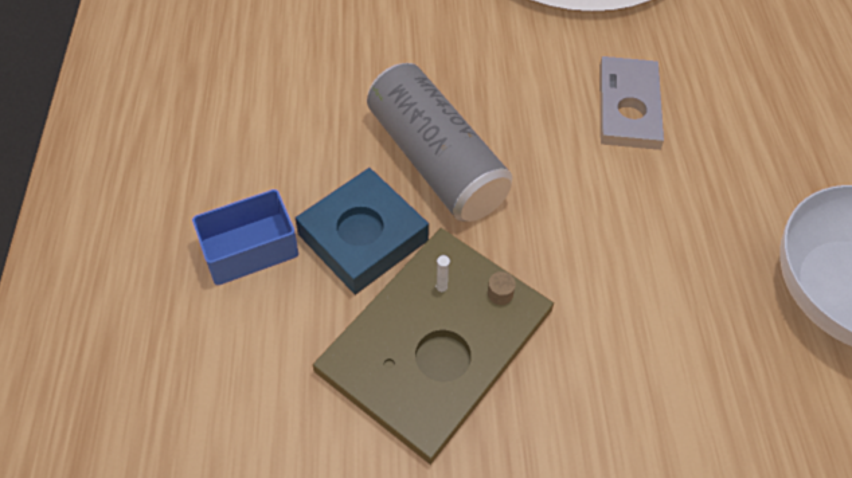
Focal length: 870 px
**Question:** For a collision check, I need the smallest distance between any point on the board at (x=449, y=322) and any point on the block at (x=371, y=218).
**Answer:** ~0.4 centimetres

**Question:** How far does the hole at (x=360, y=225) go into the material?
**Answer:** ~1.0 centimetres

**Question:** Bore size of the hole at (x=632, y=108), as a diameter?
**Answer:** ~2.4 centimetres

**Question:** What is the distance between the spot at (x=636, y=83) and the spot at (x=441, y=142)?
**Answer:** ~19.6 centimetres

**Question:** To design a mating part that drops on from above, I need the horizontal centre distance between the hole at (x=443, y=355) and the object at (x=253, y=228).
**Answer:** ~16.8 centimetres

